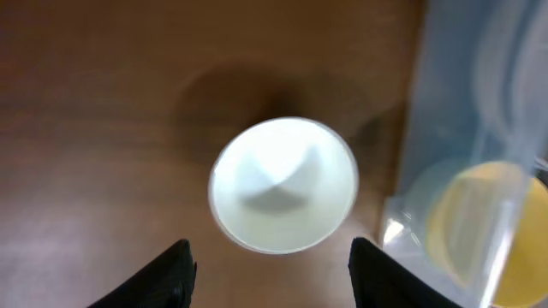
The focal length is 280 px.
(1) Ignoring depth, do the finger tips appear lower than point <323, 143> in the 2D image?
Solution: Yep.
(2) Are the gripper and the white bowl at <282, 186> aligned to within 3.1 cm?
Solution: Nope.
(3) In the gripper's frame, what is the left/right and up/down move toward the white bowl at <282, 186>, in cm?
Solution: right: 0.8, then down: 7.4
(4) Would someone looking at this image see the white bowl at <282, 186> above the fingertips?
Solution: Yep.
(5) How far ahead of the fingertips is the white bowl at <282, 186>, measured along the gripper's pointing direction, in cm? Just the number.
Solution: 15.9
